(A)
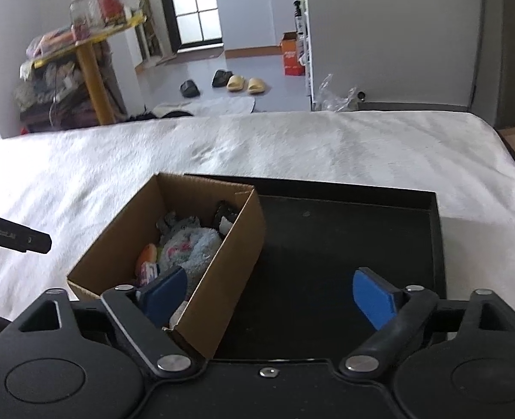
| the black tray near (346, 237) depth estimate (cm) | 37.6 |
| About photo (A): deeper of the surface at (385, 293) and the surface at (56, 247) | surface at (56, 247) |
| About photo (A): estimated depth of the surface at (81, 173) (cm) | 60.2 |
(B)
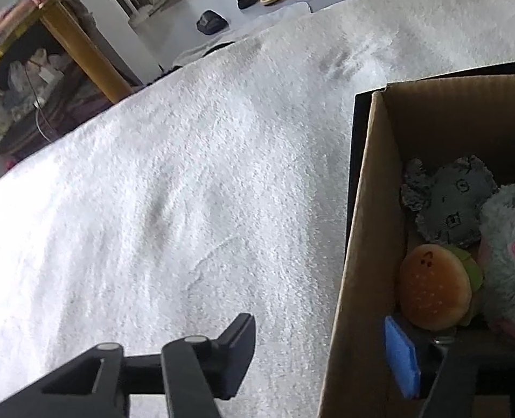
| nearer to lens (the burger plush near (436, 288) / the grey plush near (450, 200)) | burger plush |
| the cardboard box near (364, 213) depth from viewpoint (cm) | 16.5 |
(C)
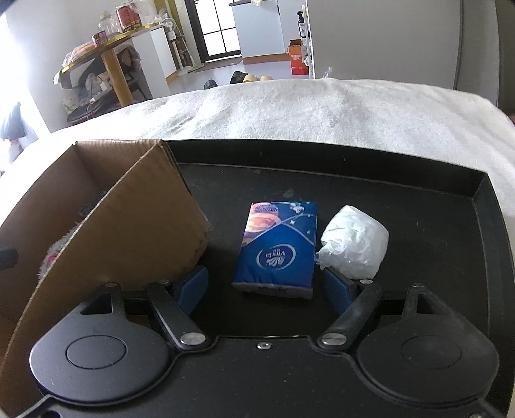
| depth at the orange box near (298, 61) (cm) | 148.5 |
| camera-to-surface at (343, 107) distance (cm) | 29.9 |
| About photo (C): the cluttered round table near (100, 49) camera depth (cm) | 53.3 |
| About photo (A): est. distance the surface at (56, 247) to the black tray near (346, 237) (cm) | 43.8 |
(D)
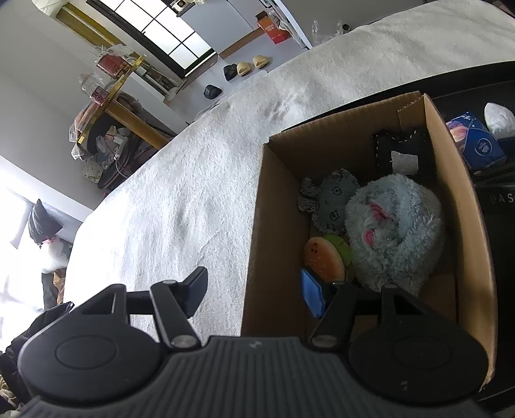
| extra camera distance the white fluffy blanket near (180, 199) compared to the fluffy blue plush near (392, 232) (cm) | 29.7 |
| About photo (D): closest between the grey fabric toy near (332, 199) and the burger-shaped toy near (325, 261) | burger-shaped toy |
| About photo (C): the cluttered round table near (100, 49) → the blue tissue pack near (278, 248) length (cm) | 91.3 |
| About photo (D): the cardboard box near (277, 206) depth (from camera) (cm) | 18.1 |
